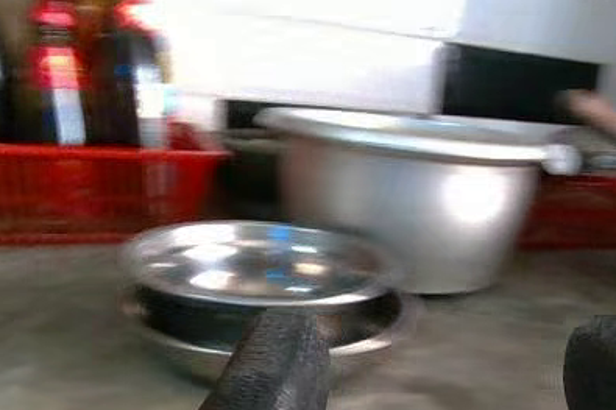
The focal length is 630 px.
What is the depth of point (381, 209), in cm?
44.6
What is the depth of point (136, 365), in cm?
33.7
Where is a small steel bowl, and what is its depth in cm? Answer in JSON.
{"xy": [258, 265], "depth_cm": 40.7}
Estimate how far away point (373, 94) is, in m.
0.812
